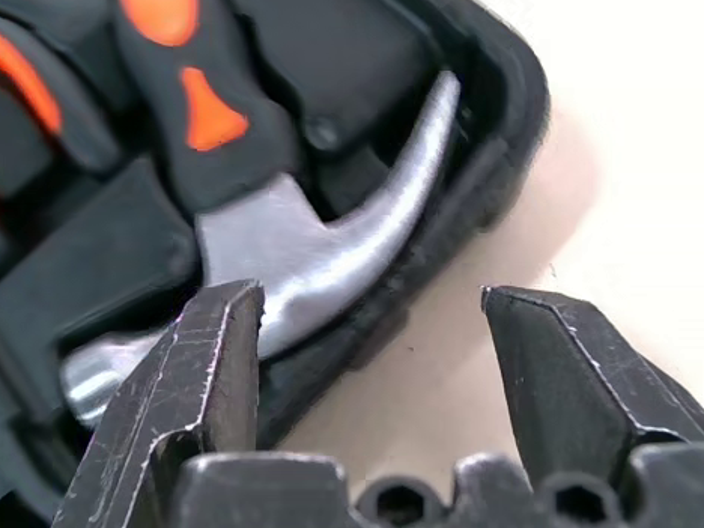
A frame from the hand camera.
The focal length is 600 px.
(1) Where in the image can you see a silver-headed hammer? Answer "unknown" if you can't see it.
Solution: (297, 250)
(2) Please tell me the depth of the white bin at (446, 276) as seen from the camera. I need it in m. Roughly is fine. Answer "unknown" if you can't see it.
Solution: unknown
(3) What depth would a depth sensor at the camera report for the spot at pixel (21, 297)? I need it in m. Roughly is fine.
Solution: 0.14
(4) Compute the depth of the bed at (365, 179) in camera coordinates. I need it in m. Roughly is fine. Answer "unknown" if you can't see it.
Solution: unknown
